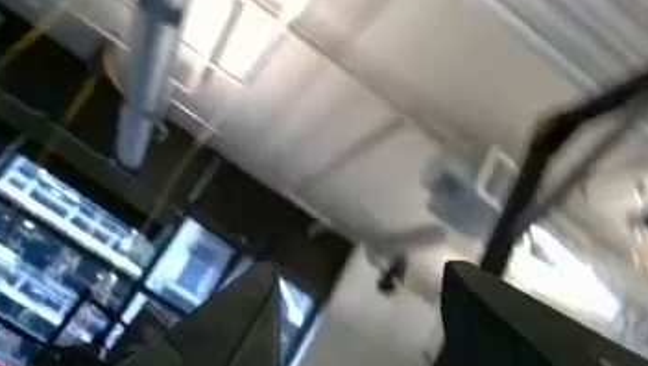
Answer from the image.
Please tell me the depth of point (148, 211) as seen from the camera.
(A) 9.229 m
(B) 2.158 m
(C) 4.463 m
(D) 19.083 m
(C)
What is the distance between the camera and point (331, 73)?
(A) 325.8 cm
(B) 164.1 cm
(A)
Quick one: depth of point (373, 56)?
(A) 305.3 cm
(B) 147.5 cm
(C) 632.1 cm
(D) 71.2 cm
(A)
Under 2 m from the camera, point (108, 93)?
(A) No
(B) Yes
(A)
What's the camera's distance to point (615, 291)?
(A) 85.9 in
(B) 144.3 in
(B)
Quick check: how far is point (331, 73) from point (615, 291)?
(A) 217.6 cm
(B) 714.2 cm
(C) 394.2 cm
(A)
